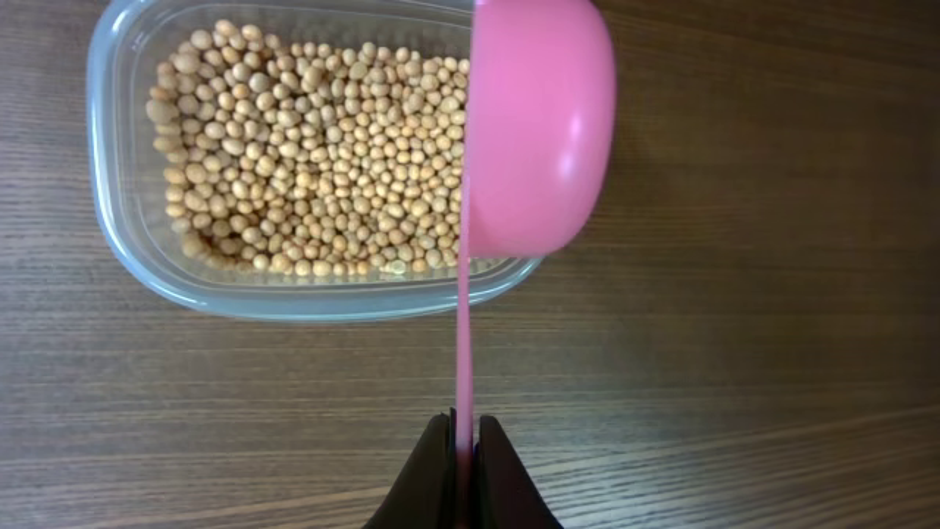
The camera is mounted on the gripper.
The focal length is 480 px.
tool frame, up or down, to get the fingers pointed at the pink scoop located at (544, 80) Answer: up
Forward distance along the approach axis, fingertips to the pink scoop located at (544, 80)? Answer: 3.6 centimeters
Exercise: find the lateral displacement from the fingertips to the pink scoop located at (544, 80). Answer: 1.7 centimeters right
